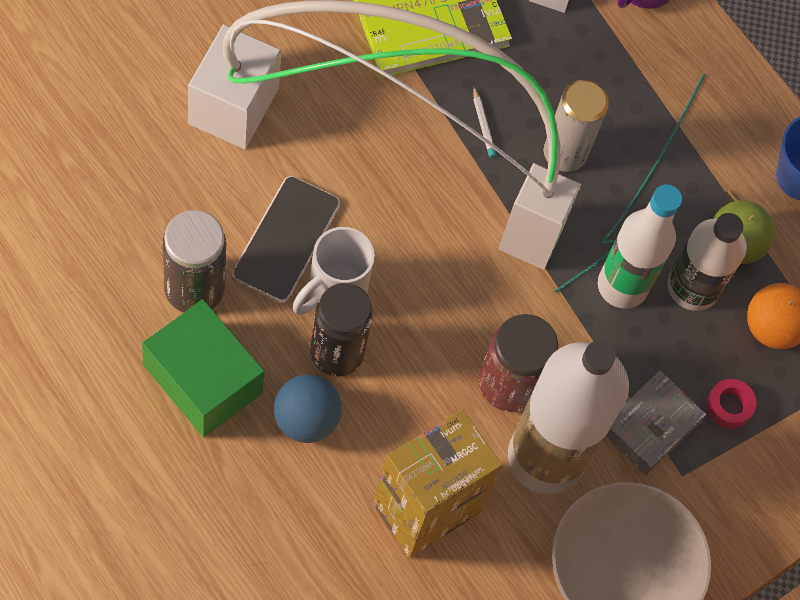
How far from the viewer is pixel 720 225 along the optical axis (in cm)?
212.2

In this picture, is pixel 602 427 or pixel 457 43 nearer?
pixel 602 427

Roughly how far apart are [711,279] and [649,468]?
8.67 inches

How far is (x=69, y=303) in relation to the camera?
7.194ft

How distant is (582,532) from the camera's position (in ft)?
7.00

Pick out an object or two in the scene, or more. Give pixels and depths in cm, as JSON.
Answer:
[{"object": "ball", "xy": [307, 408], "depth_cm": 209.6}]

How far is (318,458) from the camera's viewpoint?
84.68 inches

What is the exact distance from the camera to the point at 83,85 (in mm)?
2299

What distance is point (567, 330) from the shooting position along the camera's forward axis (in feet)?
7.34

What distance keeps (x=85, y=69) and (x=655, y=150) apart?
26.72 inches

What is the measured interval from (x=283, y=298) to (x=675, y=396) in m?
0.45

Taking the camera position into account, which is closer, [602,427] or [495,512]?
[602,427]

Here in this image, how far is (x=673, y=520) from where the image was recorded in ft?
6.99

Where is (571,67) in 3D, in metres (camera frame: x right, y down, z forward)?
(0.206, -0.280, 2.372)

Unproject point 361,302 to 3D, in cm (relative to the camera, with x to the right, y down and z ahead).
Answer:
(-4.1, 0.3, 208.0)

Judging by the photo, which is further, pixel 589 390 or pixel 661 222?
pixel 661 222

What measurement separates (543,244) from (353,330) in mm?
269

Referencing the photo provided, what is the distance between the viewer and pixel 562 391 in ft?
6.35
